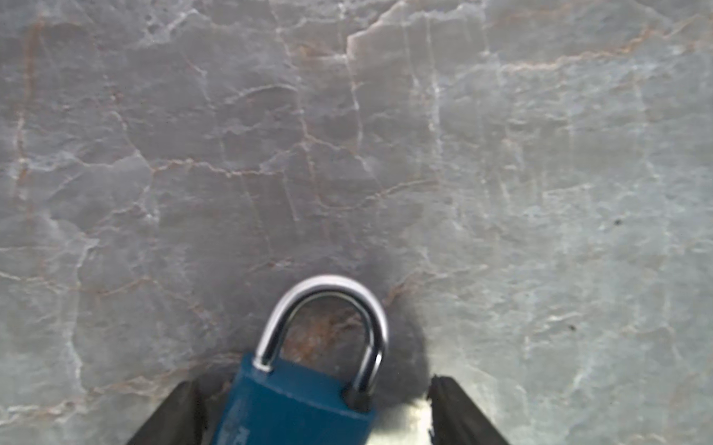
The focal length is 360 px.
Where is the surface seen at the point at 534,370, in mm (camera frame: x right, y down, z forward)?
(51, 40, 115)

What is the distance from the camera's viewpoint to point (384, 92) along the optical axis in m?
0.10

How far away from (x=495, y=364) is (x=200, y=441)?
0.279ft

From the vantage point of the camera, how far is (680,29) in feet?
0.35

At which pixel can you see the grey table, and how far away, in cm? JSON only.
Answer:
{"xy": [71, 107], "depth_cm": 8.0}

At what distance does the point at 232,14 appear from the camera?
0.08 metres

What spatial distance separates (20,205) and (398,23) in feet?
0.35

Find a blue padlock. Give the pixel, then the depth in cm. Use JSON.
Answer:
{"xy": [286, 440], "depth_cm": 8.9}

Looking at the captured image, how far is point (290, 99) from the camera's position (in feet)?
0.30

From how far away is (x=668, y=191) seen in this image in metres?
0.11

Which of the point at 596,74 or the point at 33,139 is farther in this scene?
the point at 596,74

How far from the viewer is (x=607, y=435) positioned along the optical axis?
0.12 m

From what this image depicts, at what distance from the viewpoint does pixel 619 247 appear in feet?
0.37

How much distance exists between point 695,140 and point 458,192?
2.74 inches

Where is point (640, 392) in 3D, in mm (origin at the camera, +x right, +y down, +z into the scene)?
(83, 47, 122)

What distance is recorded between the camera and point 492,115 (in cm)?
10.1

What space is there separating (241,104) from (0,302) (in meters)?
0.08
